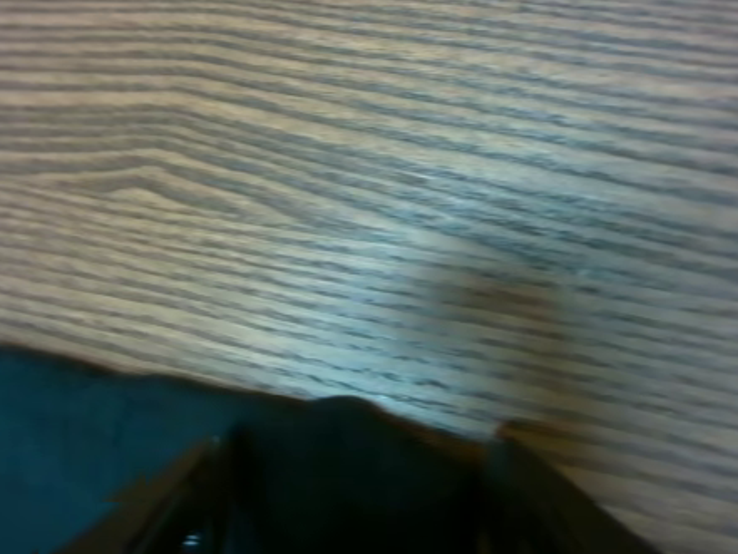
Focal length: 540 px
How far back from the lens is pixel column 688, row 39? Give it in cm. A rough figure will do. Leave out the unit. 10
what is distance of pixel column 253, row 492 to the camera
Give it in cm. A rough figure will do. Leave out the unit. 11
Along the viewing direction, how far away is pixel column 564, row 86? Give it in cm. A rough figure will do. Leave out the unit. 11
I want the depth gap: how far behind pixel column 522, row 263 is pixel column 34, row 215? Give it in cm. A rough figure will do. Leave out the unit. 2
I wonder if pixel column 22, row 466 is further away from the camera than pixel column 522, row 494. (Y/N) Y
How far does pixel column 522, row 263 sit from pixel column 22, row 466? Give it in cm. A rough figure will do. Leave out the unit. 12
